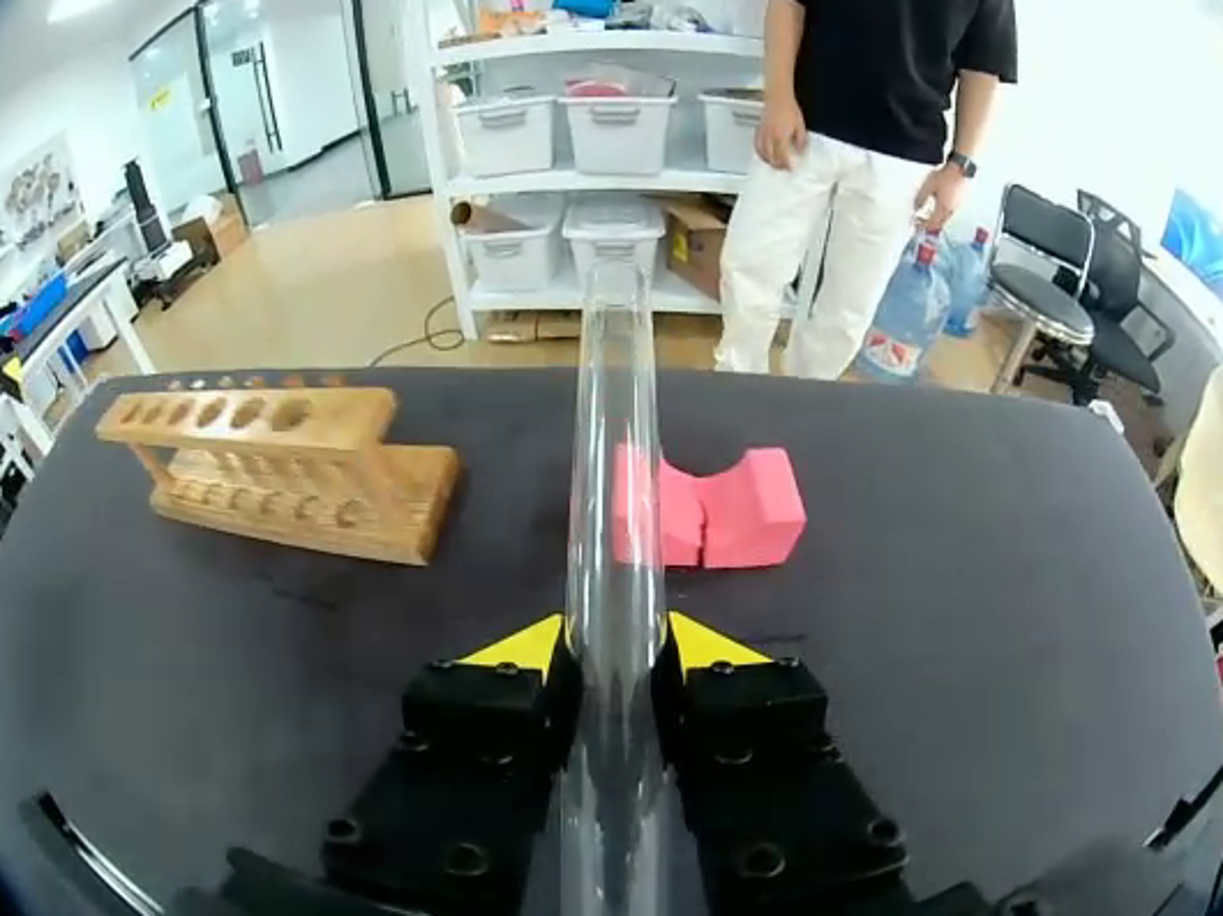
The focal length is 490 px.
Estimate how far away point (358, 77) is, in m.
2.16
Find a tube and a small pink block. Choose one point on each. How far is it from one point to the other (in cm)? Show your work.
Tube: at (617, 804), depth ~ 7.8 cm
Small pink block: at (748, 504), depth ~ 20.7 cm
Gap across the image ~ 7.1 cm
Depth gap = 20.7 - 7.8 = 12.9 cm
Straight-line distance = sqrt(gap across the image**2 + depth gap**2) = sqrt(7.1**2 + 12.9**2) = 14.7 cm
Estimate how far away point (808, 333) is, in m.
1.17
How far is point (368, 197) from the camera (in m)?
2.91
